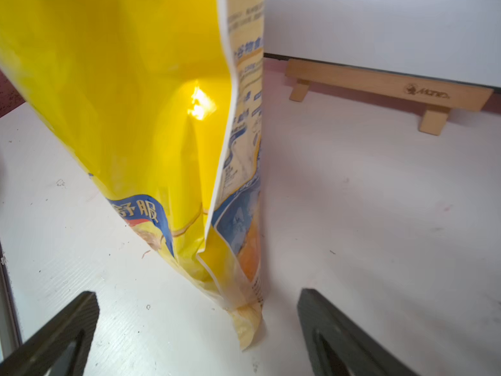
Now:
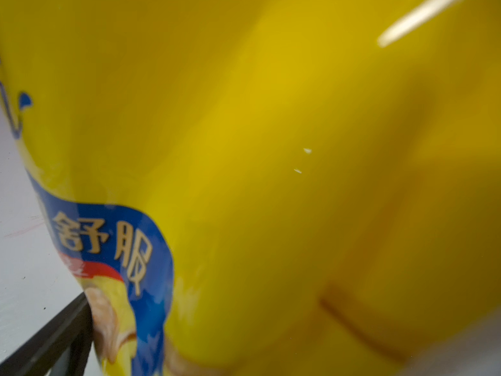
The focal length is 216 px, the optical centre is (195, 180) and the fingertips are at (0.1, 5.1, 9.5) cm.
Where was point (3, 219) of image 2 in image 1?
[78, 194]
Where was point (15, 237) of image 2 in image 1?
[91, 201]
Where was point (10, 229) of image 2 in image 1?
[85, 198]
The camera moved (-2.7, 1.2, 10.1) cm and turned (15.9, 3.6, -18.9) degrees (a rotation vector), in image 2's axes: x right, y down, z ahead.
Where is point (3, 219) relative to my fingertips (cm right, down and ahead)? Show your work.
Match in image 1: (78, 194)
Lens distortion: small
Without the rotation = (78, 194) rotated by (-15.9, -3.6, 18.9) degrees = (47, 212)
Parallax in x = 47 - 3 = 44 px
Pixels from centre = 47 - 195 = -148 px
Depth = (focal length * move right - pixels from centre * move ahead) / parallax = (216 * (-2.7) - (-148) * 10.1) / 44 = (-583.2 - (-1494.8)) / 44 = 911.6 / 44 = 20.7 cm
Right of the camera: about -18.4 cm
Down from the camera: about 3.4 cm
Offset = (right, down, depth) - fingertips = (-18.4, 3.4, 20.7) - (0.1, 5.1, 9.5) = (-18.5, -1.7, 11.2) cm
Would closing now pinch that exact spot? no
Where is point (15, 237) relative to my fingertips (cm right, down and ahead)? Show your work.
Match in image 1: (91, 201)
Lens distortion: small
Without the rotation = (91, 201) rotated by (-15.9, -3.6, 18.9) degrees = (57, 224)
Parallax in x = 57 - 15 = 42 px
Pixels from centre = 57 - 195 = -138 px
Depth = (focal length * move right - pixels from centre * move ahead) / parallax = (216 * (-2.7) - (-138) * 10.1) / 42 = (-583.2 - (-1393.8)) / 42 = 810.6 / 42 = 19.3 cm
Right of the camera: about -16.1 cm
Down from the camera: about 4.7 cm
Offset = (right, down, depth) - fingertips = (-16.1, 4.7, 19.3) - (0.1, 5.1, 9.5) = (-16.2, -0.4, 9.8) cm
Would closing now pinch that exact spot? no
